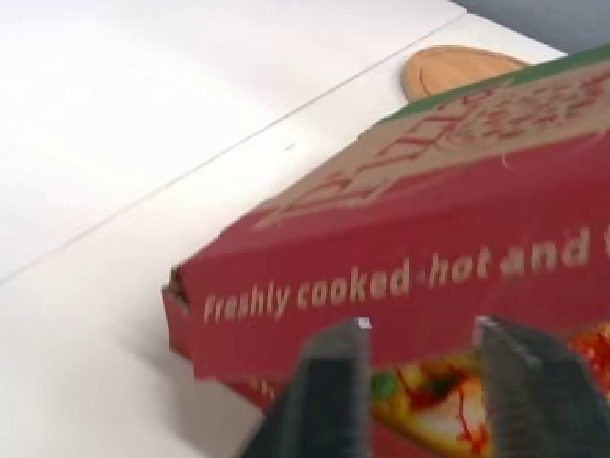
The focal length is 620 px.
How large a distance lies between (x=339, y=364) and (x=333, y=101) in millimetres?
382

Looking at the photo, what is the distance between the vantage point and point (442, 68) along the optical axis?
51.5cm

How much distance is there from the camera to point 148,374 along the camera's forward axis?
236 mm

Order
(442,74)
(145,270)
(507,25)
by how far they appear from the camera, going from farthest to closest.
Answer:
(507,25), (442,74), (145,270)

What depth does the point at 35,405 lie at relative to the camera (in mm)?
218

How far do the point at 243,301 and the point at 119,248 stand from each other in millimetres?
120

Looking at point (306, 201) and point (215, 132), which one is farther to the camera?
point (215, 132)

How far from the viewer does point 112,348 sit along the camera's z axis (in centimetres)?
24.2

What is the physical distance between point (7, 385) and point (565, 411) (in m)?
0.209

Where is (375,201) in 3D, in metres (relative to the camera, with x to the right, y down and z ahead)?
(0.020, -0.008, 0.177)

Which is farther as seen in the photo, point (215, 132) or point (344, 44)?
point (344, 44)

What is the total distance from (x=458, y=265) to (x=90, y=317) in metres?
0.165

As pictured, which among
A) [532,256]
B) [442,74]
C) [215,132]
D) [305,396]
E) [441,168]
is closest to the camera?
[305,396]

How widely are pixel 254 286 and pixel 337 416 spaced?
117mm

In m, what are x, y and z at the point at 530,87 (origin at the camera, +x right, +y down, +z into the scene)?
(0.088, -0.055, 0.237)

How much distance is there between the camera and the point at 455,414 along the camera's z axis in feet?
0.707

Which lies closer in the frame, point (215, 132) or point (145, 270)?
point (145, 270)

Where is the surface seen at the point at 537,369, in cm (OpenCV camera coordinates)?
(2.9, 1.7, 7.3)

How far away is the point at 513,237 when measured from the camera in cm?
13.7

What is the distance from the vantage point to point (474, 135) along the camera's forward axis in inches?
8.05

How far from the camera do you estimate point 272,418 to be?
7.4 cm

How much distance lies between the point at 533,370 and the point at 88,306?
0.217 meters

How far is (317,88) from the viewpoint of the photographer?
1.493 ft
